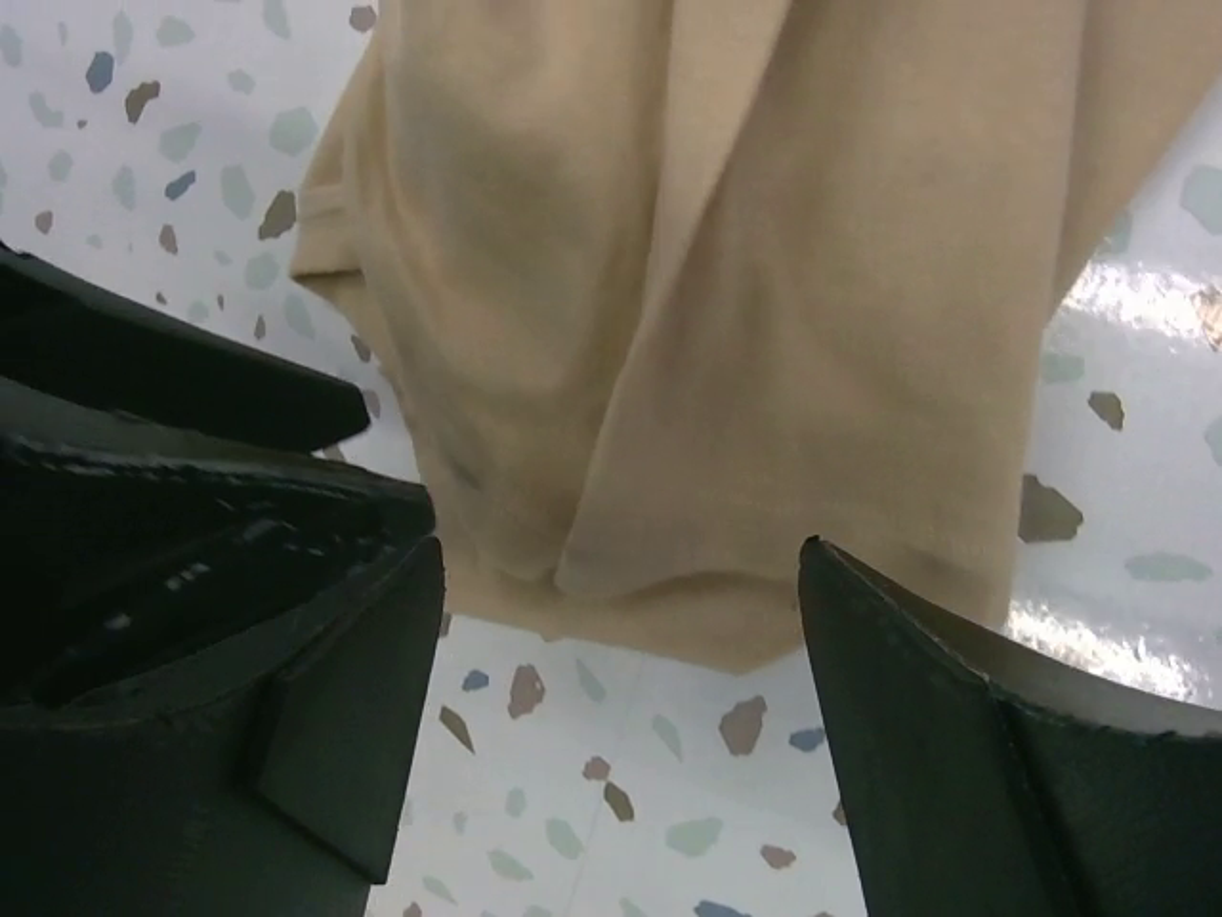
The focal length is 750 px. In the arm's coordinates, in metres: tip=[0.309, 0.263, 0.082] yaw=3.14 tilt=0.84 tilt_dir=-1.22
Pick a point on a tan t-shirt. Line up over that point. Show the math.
Tan t-shirt: pixel (701, 276)
Where the gripper would land: (670, 532)
Offset right in the image ≈ 0.011 m
Offset up in the image ≈ 0.057 m
Image right, in the arm's axes = (cos(yaw), sin(yaw)) = (cos(3.14), sin(3.14)) = (-1.000, 0.002)
Image up, in the arm's axes = (-sin(yaw), cos(yaw)) = (-0.002, -1.000)
Move = offset right × image right + offset up × image up = 0.011 × (-1.000, 0.002) + 0.057 × (-0.002, -1.000) = (-0.011, -0.057) m
New position = tip + move = (0.309, 0.263) + (-0.011, -0.057) = (0.298, 0.206) m
Distance to move = √((-0.011)² + (-0.057)²) = 0.058 m
Lined up to begin with (within 0.02 m)? 0.058 ≥ 0.02, so no
